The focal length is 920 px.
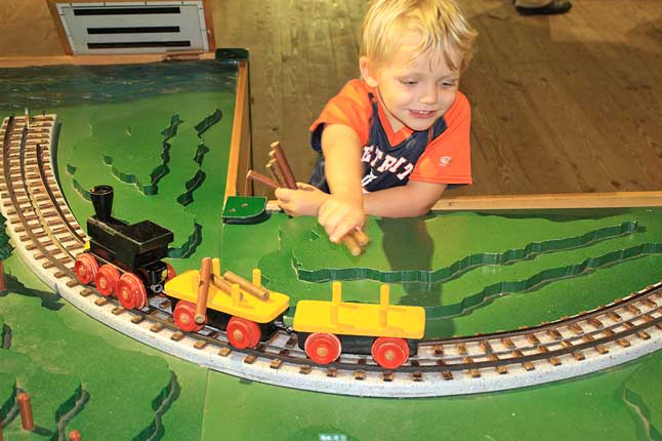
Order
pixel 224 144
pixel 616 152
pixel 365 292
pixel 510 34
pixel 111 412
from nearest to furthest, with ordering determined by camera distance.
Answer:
pixel 111 412
pixel 365 292
pixel 224 144
pixel 616 152
pixel 510 34

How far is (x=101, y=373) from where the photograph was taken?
205cm

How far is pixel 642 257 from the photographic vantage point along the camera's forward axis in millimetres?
2566

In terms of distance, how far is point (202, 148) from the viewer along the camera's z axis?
325 cm

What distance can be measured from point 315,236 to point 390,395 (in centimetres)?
64

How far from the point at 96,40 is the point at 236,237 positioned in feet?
5.60

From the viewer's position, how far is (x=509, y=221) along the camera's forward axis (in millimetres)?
2657

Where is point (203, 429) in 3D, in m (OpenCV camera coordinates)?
(-0.27, 0.44, 1.91)

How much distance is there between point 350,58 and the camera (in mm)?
6458

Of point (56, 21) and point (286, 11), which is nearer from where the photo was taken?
point (56, 21)

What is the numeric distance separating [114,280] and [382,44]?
2.89 feet

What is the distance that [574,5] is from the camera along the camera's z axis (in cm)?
748

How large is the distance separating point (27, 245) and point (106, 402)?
755 mm

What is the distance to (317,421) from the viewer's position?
6.39 ft

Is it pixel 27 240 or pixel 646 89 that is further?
pixel 646 89

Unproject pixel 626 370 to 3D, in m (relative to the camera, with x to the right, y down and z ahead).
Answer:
(0.68, 0.35, 2.15)

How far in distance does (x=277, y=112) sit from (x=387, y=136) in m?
3.15

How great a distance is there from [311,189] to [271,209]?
0.27m

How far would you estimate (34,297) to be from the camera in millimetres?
2345

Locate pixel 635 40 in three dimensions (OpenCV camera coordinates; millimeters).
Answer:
(2234, -1319, 6795)

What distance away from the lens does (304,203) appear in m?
2.43

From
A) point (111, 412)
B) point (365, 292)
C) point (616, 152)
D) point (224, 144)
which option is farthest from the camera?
point (616, 152)
